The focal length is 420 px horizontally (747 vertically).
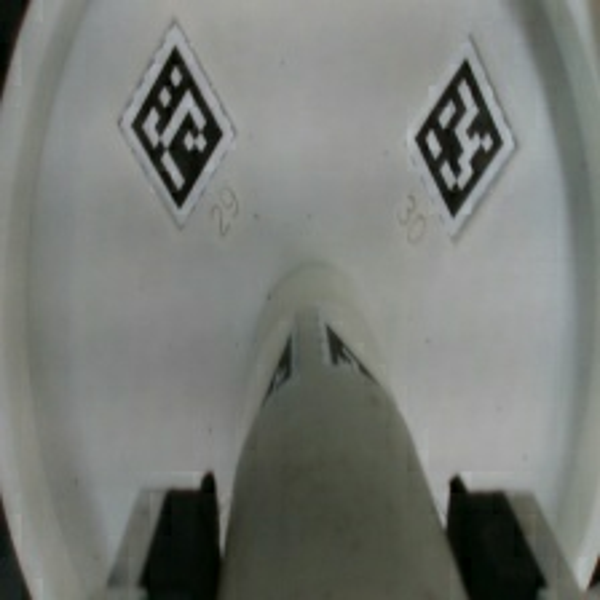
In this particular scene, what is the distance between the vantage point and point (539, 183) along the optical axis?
136 millimetres

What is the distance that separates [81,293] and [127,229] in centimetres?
2.0

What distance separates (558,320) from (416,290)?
0.160 ft

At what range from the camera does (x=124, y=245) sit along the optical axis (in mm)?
135

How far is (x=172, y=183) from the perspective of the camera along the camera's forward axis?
0.132m

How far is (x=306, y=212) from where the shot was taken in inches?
5.33

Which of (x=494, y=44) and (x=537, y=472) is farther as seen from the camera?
(x=537, y=472)

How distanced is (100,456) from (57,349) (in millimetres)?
25

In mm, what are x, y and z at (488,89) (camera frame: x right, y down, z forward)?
(57, -36, 131)

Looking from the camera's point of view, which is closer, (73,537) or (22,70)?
(22,70)

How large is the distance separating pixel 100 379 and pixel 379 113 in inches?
4.05

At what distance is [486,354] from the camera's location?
14.5 cm

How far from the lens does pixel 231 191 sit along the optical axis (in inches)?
5.25

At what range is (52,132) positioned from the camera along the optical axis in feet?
0.418

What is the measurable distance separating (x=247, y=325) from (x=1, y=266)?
0.235 feet

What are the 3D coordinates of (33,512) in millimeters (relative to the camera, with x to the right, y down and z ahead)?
(-88, 40, 138)

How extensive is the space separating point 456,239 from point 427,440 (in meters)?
0.041

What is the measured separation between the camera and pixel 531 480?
0.503ft

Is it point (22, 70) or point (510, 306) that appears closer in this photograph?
point (22, 70)

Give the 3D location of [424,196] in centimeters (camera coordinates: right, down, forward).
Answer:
(3.9, -1.8, 13.6)

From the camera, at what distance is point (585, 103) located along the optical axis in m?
0.127
